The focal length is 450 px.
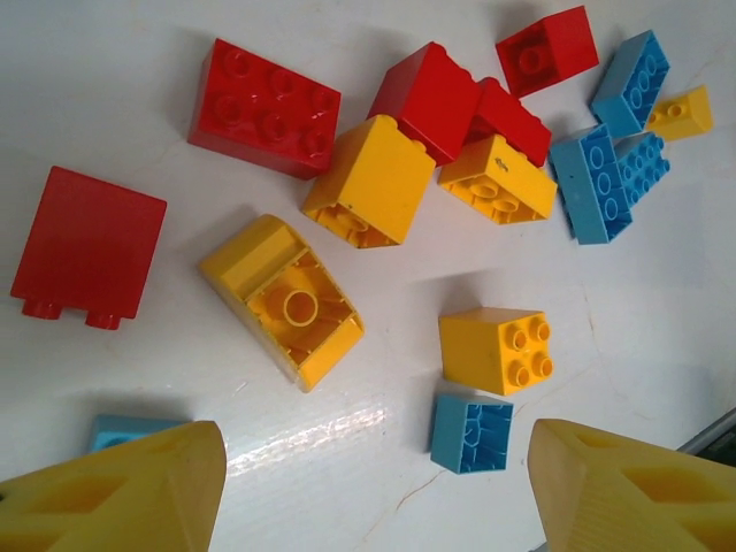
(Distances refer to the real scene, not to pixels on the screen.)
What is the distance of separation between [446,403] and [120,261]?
0.150 meters

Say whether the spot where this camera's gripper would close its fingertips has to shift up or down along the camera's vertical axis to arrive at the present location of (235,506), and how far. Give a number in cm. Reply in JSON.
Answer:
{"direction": "down", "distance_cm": 5.2}

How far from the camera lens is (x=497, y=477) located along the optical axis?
24.5 cm

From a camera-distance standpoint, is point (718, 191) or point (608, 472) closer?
point (608, 472)

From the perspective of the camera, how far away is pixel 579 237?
275 millimetres

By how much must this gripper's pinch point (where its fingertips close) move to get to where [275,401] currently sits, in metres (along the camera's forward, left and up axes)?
(0.083, 0.038, -0.015)

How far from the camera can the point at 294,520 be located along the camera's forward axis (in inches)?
7.14

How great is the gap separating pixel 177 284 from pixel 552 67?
0.208m

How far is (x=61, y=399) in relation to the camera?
13.9 cm

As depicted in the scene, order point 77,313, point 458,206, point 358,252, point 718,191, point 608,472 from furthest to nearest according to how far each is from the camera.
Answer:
1. point 718,191
2. point 458,206
3. point 358,252
4. point 77,313
5. point 608,472

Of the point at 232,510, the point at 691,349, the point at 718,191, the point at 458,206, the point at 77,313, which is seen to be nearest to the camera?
the point at 77,313

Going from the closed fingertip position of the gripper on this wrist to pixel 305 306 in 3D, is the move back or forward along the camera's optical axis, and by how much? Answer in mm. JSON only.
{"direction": "forward", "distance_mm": 69}

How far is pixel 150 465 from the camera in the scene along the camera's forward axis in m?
0.072

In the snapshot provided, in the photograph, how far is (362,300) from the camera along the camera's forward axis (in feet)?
0.653

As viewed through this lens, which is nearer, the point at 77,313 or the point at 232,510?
the point at 77,313

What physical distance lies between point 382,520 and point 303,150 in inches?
6.48

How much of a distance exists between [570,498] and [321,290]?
111 mm

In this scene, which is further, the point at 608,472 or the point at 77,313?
the point at 77,313

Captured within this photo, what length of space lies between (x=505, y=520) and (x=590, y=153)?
211mm

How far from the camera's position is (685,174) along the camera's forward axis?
0.366m

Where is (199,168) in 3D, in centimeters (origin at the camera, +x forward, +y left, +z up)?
(16.2, 6.1, 3.8)

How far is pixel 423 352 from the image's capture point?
21.7cm

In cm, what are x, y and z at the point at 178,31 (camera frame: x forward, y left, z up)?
(15.9, 6.7, 8.6)

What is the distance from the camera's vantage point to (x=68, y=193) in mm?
128

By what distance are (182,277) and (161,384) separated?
3.7cm

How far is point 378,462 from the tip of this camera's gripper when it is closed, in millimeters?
120

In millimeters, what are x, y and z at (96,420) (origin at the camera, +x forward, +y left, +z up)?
(142, 86, -46)
